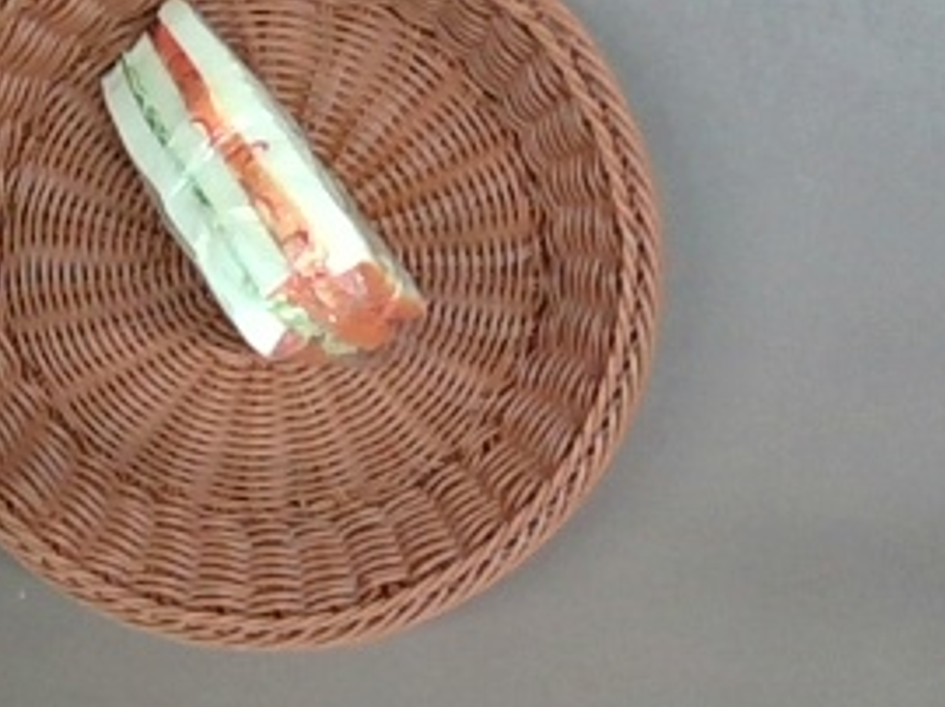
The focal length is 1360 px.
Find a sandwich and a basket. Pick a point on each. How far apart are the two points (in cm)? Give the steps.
Sandwich: at (253, 176), depth ≈ 44.8 cm
Basket: at (71, 425), depth ≈ 55.8 cm
Offset in the image plane ≈ 12.0 cm
Depth offset = 55.8 - 44.8 = 11.0 cm
Total distance = sqrt(offset in the image plane^2 + depth offset^2) = sqrt(12.0^2 + 11.0^2) = 16.3 cm
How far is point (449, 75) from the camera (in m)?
0.528
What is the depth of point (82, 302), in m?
0.546
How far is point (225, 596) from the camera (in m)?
0.542
